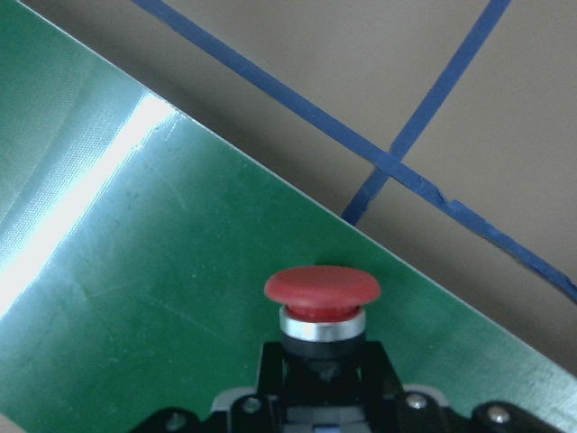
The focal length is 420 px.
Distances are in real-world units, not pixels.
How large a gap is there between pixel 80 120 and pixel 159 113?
0.03 metres

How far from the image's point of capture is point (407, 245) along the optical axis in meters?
0.24

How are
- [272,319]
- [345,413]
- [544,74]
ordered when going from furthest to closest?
[544,74] > [272,319] > [345,413]

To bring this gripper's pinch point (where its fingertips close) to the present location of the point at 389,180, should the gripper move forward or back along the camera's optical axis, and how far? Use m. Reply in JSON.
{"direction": "forward", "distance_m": 0.079}

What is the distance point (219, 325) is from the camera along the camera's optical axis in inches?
6.83

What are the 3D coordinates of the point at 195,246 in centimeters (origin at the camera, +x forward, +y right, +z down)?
(17.4, -3.9, 1.2)

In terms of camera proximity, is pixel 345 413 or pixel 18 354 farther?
pixel 18 354

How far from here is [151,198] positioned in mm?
174

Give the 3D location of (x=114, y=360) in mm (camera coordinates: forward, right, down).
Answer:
(175, -73, 60)

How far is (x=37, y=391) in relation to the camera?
0.578 ft

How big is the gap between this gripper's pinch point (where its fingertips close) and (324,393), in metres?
0.02

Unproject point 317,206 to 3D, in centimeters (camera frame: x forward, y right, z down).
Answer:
(17.0, 1.1, -0.4)

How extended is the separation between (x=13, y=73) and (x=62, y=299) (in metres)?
0.10

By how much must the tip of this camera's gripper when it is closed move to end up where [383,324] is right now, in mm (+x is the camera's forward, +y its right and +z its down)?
(10, 26, -14)

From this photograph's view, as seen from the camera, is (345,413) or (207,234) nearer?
(345,413)

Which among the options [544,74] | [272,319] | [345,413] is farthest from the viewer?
[544,74]

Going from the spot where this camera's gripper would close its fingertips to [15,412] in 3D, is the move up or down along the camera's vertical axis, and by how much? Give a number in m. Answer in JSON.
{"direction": "down", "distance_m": 0.026}

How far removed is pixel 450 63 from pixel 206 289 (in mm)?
182

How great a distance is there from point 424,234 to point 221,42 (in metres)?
0.16

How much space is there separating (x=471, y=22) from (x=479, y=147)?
0.07 meters

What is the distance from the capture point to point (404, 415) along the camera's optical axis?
0.11m

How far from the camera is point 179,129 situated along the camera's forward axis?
17.2cm

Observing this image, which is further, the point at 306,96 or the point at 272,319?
the point at 306,96

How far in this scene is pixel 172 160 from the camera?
0.567 ft

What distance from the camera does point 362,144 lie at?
0.24 m

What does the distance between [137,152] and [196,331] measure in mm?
78

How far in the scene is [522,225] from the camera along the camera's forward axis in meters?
0.24
